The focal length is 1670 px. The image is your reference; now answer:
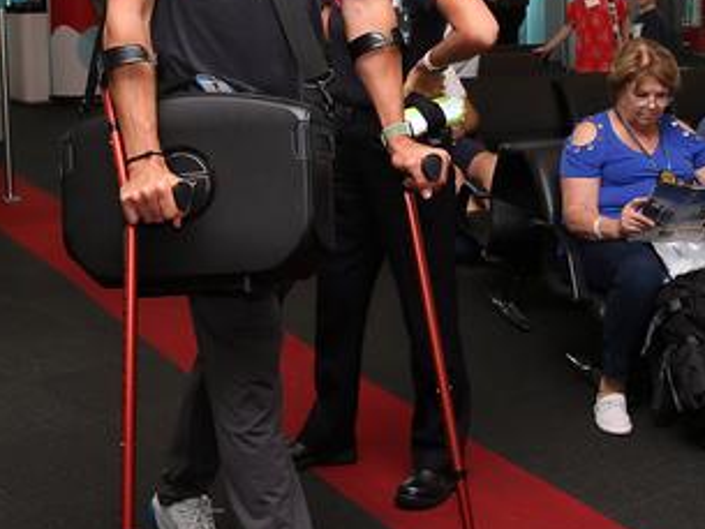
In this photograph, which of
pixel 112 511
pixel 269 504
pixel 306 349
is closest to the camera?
pixel 269 504

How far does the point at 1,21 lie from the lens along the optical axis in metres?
9.54

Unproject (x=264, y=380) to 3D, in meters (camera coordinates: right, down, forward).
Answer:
(-0.16, 0.20, 2.96)

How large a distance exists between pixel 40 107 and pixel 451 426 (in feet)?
38.6

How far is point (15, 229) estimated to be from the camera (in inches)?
328

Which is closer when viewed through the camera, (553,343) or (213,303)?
(213,303)

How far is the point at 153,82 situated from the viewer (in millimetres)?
2757

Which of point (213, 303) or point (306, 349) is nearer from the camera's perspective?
point (213, 303)

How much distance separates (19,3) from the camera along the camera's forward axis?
1569 centimetres

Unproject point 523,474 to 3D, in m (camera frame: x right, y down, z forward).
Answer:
(0.45, 0.55, 4.45)

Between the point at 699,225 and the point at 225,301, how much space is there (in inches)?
92.6

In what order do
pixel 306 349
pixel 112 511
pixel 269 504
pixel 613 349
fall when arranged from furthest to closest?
1. pixel 306 349
2. pixel 613 349
3. pixel 112 511
4. pixel 269 504

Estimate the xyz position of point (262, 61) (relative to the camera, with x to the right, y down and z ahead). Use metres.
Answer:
(-0.16, -0.36, 2.94)

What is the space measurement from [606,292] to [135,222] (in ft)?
8.64

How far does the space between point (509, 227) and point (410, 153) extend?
2.95 m

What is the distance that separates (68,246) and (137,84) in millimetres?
350

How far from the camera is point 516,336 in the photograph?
5.99 metres

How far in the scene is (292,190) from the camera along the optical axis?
2.77 m

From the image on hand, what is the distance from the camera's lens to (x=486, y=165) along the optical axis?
639cm

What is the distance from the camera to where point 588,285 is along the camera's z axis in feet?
16.8

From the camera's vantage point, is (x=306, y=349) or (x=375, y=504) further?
(x=306, y=349)

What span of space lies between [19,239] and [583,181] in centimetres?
382

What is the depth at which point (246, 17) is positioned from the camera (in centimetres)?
292
